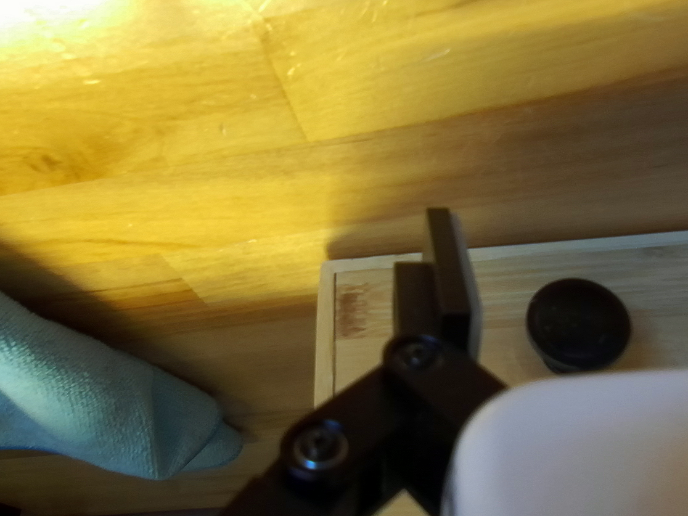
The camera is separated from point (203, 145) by 7.9 inches.
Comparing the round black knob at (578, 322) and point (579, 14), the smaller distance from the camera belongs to point (579, 14).
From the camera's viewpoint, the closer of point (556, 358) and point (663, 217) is point (556, 358).
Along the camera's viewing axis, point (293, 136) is 7.7 inches out.
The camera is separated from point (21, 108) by 7.4 inches.
